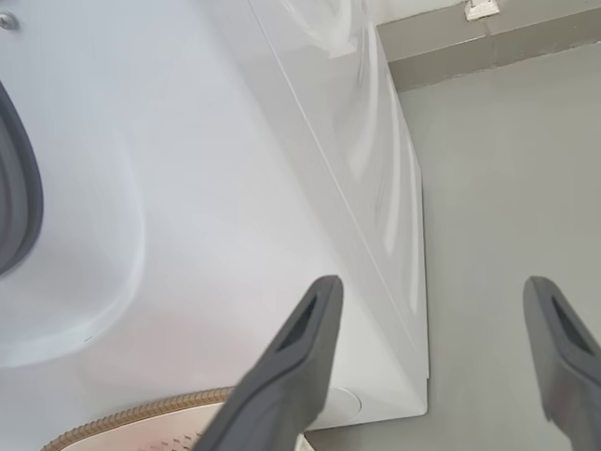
Next: the spot at pixel column 400, row 359 or the spot at pixel column 545, row 20, which is closer to the camera? Use a full sentence. -> Between the spot at pixel column 545, row 20 and the spot at pixel column 400, row 359, the nearer to the camera turns out to be the spot at pixel column 400, row 359.
Please tell me the depth of the spot at pixel column 323, row 317 as seen from the camera. Use a full sentence. -> The distance between the camera and the spot at pixel column 323, row 317 comes out to 3.6 inches.
Depth reading at the spot at pixel column 532, row 402? Use a full sentence. -> Along the camera's viewing axis, the spot at pixel column 532, row 402 is 15.3 inches out.
Let me know whether the spot at pixel column 53, row 334 is farther from the camera than 6 inches. Return a boolean. -> True
What is the depth value of the spot at pixel column 274, row 0? Use a full sentence. -> The camera sees the spot at pixel column 274, row 0 at a depth of 10.9 inches.
how far away is the spot at pixel column 466, row 224 from the camera in this shot
Use a full sentence. -> The z-distance from the camera to the spot at pixel column 466, row 224 is 24.1 inches.
How far is it from the spot at pixel column 53, row 334 over to the spot at pixel column 323, row 317? Use a full sentence. -> distance from the spot at pixel column 53, row 334 to the spot at pixel column 323, row 317 is roughly 14.9 inches
Give me the direct distance from the spot at pixel column 545, row 20 to the spot at pixel column 400, row 359. Use a full sentence. -> The spot at pixel column 545, row 20 and the spot at pixel column 400, row 359 are 31.8 inches apart.
